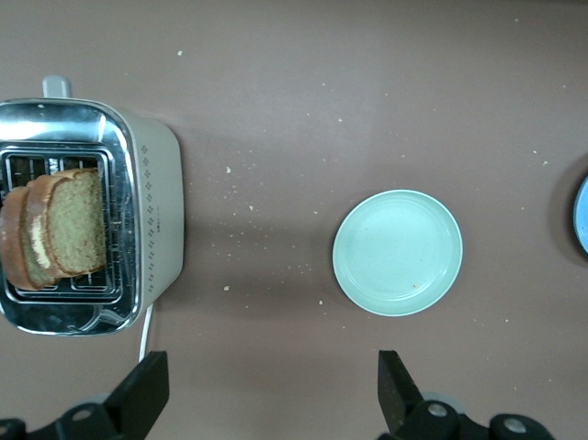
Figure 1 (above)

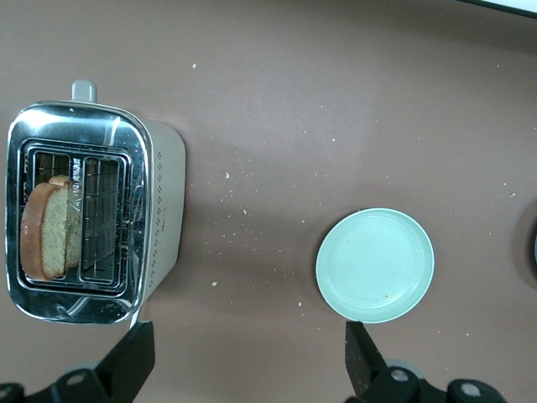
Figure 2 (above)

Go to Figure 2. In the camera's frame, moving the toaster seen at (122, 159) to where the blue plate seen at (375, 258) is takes 0.335 m right, 0.138 m down and 0.209 m forward.
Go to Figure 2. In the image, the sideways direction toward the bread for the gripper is left.
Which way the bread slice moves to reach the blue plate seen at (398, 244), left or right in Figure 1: right.
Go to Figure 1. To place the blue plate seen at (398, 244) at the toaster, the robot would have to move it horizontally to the left in the image.
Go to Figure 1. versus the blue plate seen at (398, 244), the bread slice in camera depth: closer
